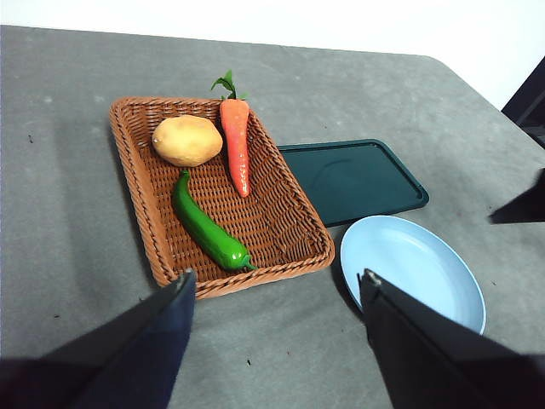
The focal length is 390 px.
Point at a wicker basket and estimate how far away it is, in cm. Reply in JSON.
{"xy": [140, 214], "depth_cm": 37.6}
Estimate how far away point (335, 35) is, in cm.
92.4
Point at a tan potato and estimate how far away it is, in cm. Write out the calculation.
Pixel: (188, 141)
Edge pixels: (152, 141), (222, 141)
Size in the image = 222 - 152 = 70 px
Physical size ≈ 8.6 cm
Depth = focal length × physical size / size in the image = 390 × 8.6 / 70 = 47.9 cm
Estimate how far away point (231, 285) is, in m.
0.350
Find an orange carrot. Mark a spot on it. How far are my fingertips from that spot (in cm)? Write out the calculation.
Where the fingertips would meet: pixel (278, 283), depth ≈ 13.3 cm
Orange carrot: pixel (237, 145), depth ≈ 50.5 cm
Forward = object depth - fingertip depth = 50.5 - 13.3 = 37.2 cm
Right of the fingertips ≈ -5.5 cm
Down from the fingertips ≈ -10.5 cm
Distance = √(forward² + right² + down²) = √(37.2² + (-5.5)² + (-10.5)²) = 39.0 cm
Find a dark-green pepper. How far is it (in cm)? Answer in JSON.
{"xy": [206, 225], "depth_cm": 41.5}
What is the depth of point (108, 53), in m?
0.640
